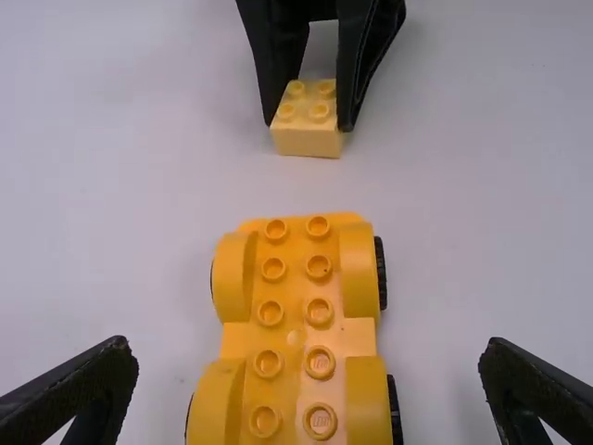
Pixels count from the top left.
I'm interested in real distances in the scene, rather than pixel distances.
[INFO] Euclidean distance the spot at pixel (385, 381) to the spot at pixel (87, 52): 12.7 in
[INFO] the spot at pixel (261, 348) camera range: 4.6 in
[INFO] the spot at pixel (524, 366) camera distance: 3.0 in
